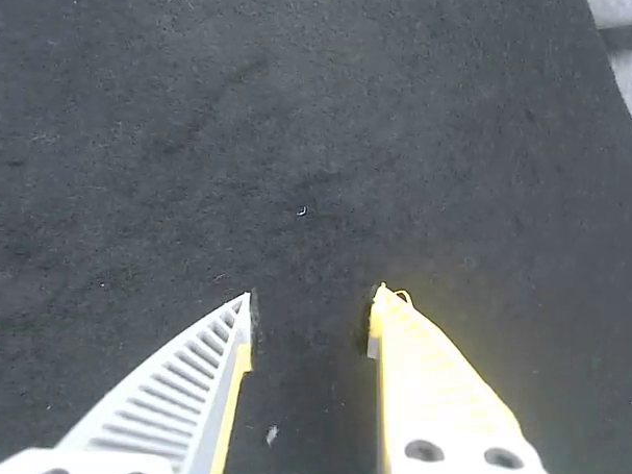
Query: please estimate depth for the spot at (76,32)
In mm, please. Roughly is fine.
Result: about 201 millimeters
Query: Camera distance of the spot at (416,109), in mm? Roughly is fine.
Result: about 238 millimeters
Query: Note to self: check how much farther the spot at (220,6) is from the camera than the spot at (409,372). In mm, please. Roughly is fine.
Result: about 120 millimeters
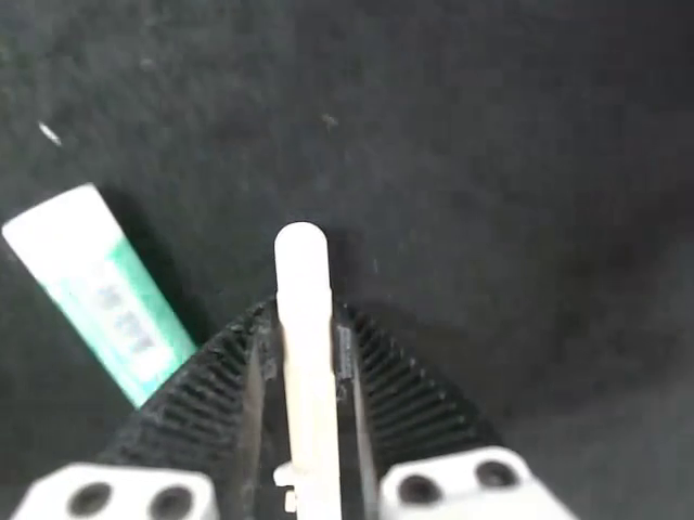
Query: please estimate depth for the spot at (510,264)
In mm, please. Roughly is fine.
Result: about 128 millimeters
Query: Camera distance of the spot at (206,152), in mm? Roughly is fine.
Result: about 112 millimeters
